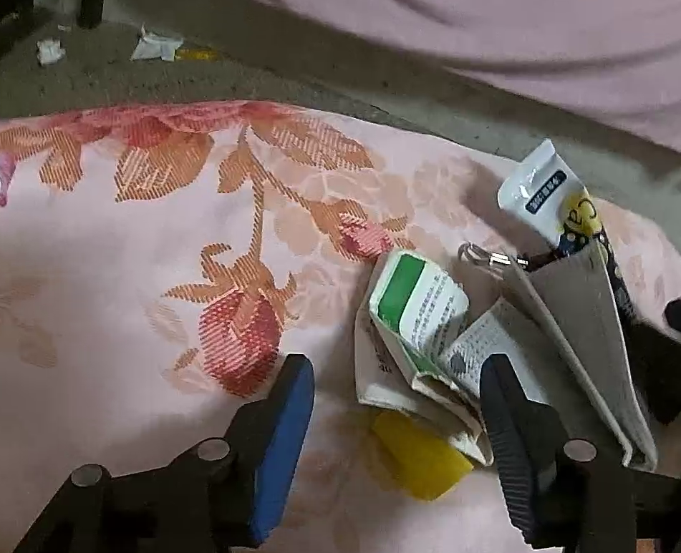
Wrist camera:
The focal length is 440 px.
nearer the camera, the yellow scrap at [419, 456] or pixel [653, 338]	yellow scrap at [419, 456]
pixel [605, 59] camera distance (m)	0.736
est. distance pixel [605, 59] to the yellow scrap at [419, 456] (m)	0.976
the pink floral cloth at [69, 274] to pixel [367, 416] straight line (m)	0.097
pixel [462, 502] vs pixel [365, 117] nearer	pixel [462, 502]
